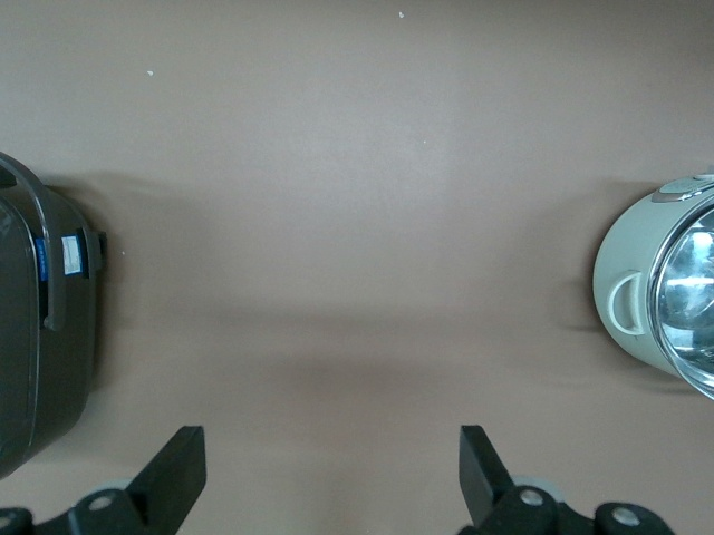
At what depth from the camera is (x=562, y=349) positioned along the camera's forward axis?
0.606 meters

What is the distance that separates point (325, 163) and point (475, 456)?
0.500 m

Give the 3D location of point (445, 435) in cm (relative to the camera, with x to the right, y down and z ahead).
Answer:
(12.3, 23.6, 62.3)

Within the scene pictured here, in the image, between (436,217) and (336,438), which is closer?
(436,217)

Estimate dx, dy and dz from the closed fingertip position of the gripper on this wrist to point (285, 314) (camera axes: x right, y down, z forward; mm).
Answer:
(-95, -3, 441)

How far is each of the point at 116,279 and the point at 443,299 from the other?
458mm

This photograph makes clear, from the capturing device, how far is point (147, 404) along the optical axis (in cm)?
62.3

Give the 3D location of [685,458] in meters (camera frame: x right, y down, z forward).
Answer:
(0.472, 0.271, 0.623)

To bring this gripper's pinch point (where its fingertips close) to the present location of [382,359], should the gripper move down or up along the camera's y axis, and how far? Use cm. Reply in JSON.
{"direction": "down", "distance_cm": 6.1}

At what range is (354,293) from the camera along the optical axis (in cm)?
60.0

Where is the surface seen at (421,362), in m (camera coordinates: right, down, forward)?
(0.086, 0.128, 0.611)

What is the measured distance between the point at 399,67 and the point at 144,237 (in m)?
0.416

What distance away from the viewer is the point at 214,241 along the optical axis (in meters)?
0.594

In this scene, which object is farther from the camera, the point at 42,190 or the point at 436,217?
the point at 436,217

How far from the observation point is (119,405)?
0.624 metres

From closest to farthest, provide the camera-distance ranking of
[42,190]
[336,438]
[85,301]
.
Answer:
[42,190]
[85,301]
[336,438]

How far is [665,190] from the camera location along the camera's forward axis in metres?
0.519

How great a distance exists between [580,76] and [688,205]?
0.221 m

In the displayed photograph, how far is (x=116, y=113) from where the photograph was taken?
1.886ft

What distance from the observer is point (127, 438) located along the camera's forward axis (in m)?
0.630

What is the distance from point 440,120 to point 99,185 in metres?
0.470

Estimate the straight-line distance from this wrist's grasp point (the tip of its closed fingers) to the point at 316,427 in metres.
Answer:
0.490

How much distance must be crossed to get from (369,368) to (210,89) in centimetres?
43.6

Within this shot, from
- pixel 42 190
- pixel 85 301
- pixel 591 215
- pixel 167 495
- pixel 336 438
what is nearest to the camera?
pixel 167 495

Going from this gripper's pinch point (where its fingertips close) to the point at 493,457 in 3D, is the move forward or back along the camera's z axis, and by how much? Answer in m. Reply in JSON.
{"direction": "back", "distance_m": 0.039}

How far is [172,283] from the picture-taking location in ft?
1.974

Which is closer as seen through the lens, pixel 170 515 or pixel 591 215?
pixel 170 515
